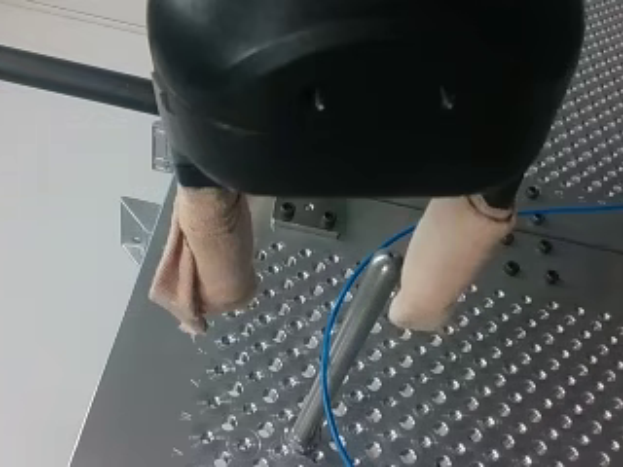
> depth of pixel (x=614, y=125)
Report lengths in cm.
Around 60.5cm.
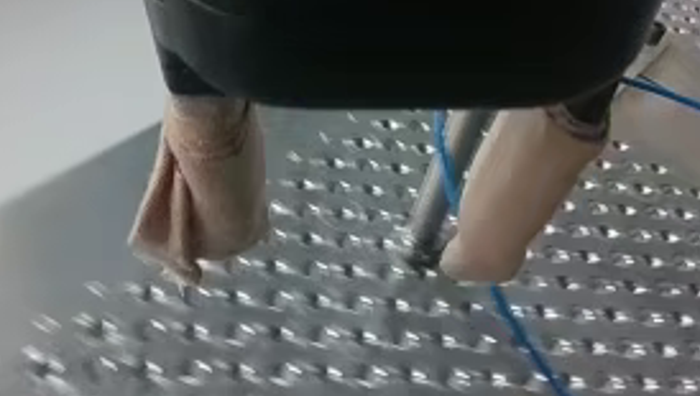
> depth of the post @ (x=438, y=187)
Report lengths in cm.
Around 27.2cm.
